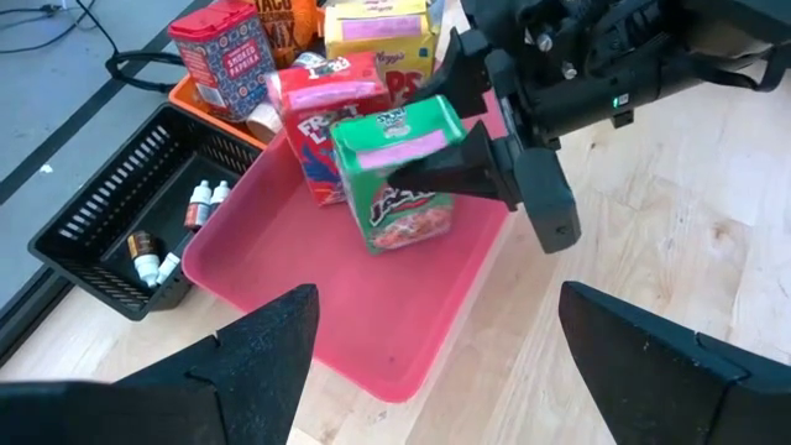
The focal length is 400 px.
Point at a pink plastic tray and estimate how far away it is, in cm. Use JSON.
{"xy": [276, 242], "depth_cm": 34.7}
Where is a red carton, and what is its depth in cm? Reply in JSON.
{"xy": [330, 92], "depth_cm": 25.0}
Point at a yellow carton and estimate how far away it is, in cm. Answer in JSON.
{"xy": [383, 26], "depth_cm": 26.8}
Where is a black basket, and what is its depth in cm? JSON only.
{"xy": [179, 152], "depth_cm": 36.6}
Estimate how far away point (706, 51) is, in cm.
17.4
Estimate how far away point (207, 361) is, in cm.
6.5
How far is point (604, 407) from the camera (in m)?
0.087
